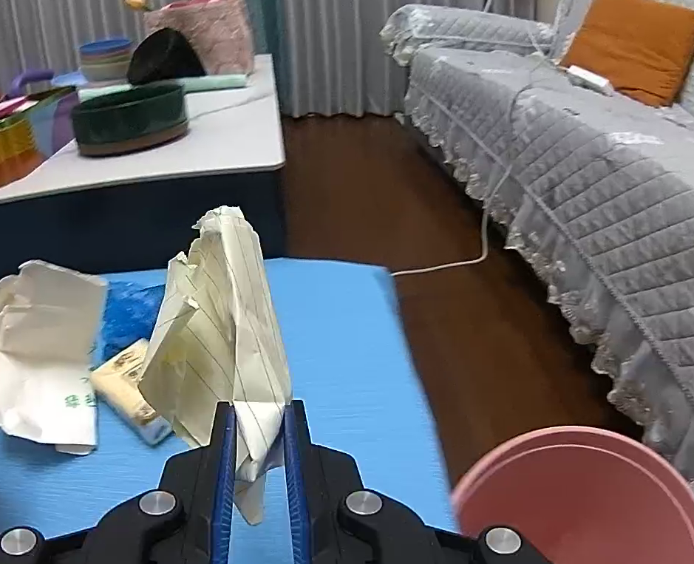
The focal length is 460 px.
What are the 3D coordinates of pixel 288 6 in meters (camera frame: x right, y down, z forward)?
(-0.212, -1.292, 1.836)

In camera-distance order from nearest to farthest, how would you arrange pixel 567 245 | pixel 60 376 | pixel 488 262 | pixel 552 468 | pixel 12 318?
pixel 12 318, pixel 60 376, pixel 552 468, pixel 567 245, pixel 488 262

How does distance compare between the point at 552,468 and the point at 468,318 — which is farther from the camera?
the point at 468,318

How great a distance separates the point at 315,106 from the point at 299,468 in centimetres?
226.1

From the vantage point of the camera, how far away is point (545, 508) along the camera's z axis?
34.8 centimetres

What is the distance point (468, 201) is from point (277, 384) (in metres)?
1.35

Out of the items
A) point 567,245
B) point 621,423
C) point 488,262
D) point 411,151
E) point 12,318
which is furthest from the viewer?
point 411,151

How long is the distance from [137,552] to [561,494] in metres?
0.39

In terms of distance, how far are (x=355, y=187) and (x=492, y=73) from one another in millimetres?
583

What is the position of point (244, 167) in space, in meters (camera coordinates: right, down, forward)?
(-0.091, -0.105, 0.397)

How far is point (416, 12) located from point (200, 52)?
1.06 m

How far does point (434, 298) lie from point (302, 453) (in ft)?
2.92

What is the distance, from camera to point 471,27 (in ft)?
5.04

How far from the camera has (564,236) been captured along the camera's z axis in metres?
0.78

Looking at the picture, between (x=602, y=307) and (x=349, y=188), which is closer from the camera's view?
(x=602, y=307)

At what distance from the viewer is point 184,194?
39.9cm

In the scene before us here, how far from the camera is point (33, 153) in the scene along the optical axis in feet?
1.40

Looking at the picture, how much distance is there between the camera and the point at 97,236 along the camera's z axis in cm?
40.3

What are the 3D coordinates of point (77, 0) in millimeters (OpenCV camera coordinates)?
(-1203, -1405, 1596)

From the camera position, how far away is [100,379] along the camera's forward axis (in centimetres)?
27.3

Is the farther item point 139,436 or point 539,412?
point 539,412

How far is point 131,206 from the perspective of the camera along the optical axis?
395mm

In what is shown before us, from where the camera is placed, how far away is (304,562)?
0.211 feet
